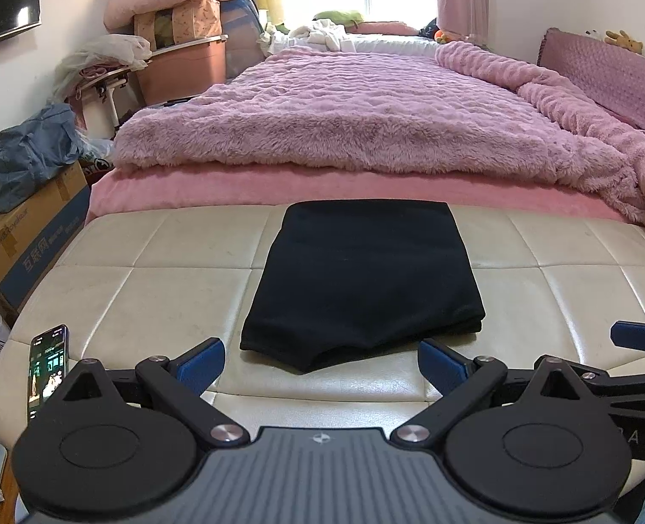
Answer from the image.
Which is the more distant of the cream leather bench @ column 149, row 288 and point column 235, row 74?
point column 235, row 74

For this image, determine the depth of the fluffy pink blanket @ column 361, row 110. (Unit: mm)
543 millimetres

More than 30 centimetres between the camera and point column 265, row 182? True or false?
true

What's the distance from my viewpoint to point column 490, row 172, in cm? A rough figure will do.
51 centimetres

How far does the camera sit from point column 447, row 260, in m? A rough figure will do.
0.37 metres

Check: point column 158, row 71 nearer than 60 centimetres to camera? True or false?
false

